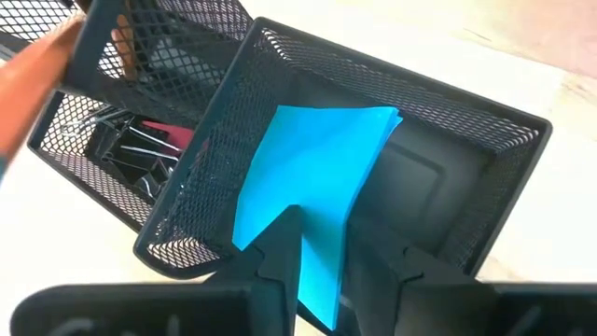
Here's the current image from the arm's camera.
Q: how much the gripper must go left-right, up-down and front-back for touching the organizer at pixel column 485, row 160?
A: right 7.0 cm, up 1.4 cm, forward 2.7 cm
